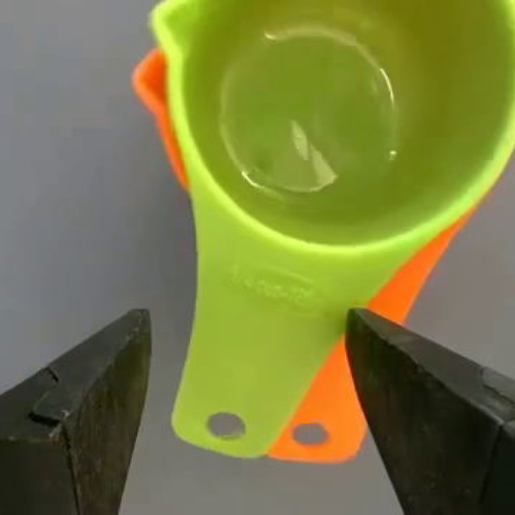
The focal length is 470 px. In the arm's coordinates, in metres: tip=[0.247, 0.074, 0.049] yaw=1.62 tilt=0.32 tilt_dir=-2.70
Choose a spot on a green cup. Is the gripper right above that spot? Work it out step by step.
Green cup: pixel (335, 116)
Spot straight below the gripper: (262, 329)
Gap right in the picture: about 0.021 m
Gap up in the picture: about 0.059 m
Picture right, in the arm's axes = (cos(yaw), sin(yaw)) = (cos(1.62), sin(1.62)) = (-0.049, 0.999)
Picture up, in the arm's axes = (-sin(yaw), cos(yaw)) = (-0.999, -0.049)
Move = gap right * picture right + gap up * picture up = 0.021 * (-0.049, 0.999) + 0.059 * (-0.999, -0.049) = (-0.060, 0.018) m
New position = tip + move = (0.247, 0.074) + (-0.060, 0.018) = (0.187, 0.092) m
Distance to move = sqrt((-0.060)^2 + 0.018^2) = 0.063 m
Lined up (within 0.02 m)? 0.063 >= 0.02, so no
